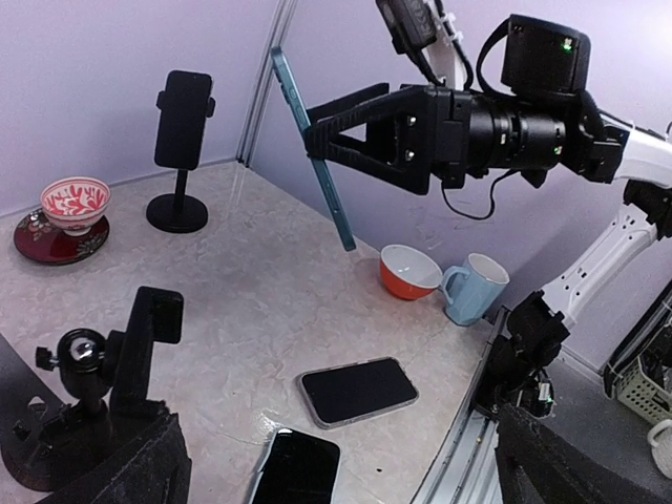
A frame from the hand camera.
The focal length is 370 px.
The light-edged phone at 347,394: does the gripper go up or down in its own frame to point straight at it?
Down
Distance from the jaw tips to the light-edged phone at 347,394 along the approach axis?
Around 24 cm
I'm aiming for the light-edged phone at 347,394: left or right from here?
Right
